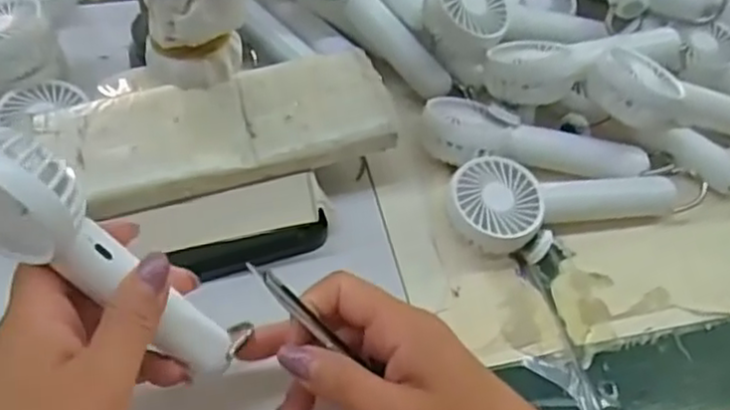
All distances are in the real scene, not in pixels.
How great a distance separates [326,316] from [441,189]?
14.6 cm

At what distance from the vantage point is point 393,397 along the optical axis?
303 mm

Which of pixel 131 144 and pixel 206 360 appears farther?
pixel 131 144

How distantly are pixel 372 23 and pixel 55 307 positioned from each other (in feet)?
0.96

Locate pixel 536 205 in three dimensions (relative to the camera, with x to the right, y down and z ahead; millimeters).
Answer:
(102, 0, 417)

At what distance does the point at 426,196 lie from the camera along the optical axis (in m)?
0.44

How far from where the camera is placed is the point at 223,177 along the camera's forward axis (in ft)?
1.30

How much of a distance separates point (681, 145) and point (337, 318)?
0.27 m

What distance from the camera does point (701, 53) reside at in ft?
1.69

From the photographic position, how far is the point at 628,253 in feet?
1.43

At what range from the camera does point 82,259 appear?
287 mm

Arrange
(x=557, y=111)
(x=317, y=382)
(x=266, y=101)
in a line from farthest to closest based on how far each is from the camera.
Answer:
(x=557, y=111) > (x=266, y=101) > (x=317, y=382)

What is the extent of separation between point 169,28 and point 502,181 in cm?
20.8

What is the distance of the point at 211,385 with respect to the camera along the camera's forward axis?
0.36 meters

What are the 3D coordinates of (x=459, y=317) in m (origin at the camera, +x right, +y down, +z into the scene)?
(0.055, 0.065, 0.403)

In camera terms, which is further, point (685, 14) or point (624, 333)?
point (685, 14)

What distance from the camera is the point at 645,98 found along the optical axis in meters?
0.42

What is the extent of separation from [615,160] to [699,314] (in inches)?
4.28

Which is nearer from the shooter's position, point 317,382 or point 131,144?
point 317,382

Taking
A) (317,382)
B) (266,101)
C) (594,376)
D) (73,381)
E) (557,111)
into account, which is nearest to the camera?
(73,381)

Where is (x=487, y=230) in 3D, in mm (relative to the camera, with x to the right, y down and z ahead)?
(71, 15, 404)

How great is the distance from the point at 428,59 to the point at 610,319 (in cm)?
21.0

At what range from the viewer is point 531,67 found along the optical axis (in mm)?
440
